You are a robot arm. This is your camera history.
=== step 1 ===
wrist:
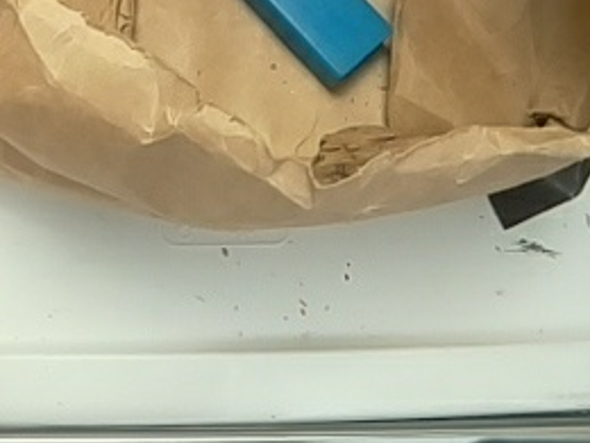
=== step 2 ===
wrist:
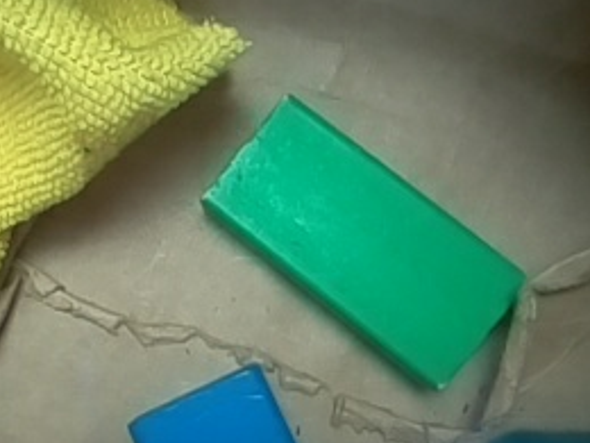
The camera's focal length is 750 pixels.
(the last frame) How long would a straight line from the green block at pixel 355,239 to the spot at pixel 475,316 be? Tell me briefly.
Roughly 0.027 m.

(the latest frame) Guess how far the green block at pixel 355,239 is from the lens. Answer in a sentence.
I'd estimate 0.153 m.

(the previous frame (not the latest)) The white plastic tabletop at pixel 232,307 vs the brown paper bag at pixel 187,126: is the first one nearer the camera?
No.

